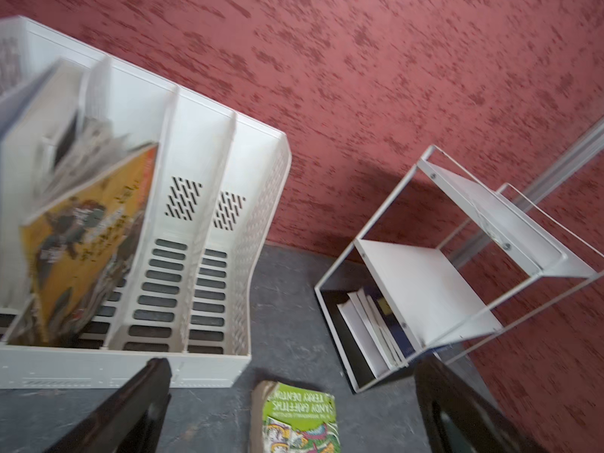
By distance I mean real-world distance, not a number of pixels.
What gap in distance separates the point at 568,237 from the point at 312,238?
0.630 meters

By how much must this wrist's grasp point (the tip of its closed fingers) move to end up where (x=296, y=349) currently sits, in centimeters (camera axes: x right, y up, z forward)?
(-0.7, -16.2, 37.3)

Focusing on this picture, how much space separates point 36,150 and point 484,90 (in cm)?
67.8

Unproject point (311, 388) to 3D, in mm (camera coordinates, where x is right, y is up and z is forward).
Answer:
(15, -257, 433)

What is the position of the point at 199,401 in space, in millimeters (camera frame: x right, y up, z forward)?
(-140, -222, 342)

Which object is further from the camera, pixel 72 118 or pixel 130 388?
pixel 72 118

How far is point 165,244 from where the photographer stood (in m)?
0.474

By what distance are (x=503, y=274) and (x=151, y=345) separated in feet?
2.896

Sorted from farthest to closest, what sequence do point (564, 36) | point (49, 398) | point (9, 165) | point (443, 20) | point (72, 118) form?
point (564, 36) → point (443, 20) → point (49, 398) → point (72, 118) → point (9, 165)

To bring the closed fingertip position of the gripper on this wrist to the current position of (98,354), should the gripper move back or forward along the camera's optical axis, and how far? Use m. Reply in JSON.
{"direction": "forward", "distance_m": 0.166}

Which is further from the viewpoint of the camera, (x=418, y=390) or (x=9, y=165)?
(x=9, y=165)

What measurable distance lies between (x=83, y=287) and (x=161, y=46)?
330 millimetres

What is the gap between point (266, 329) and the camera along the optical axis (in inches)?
18.40

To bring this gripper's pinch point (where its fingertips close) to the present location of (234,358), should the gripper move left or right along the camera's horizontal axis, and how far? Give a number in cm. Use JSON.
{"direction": "left", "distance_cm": 8.2}

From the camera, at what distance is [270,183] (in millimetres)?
405

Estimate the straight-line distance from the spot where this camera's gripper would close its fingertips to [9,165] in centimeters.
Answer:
26.7

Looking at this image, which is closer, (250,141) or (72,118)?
(72,118)

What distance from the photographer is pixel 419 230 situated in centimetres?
76.0

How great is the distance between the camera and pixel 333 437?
370 mm

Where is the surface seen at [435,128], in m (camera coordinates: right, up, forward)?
(0.279, 0.194, 0.543)

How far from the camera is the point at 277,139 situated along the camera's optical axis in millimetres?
407

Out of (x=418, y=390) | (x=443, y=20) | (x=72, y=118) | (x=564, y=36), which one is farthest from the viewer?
(x=564, y=36)

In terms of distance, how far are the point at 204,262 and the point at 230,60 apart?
1.104 ft

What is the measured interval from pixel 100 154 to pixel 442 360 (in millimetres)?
780

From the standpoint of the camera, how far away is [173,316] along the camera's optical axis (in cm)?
39.4

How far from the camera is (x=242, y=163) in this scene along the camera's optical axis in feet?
1.404

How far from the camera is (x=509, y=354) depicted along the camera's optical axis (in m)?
0.698
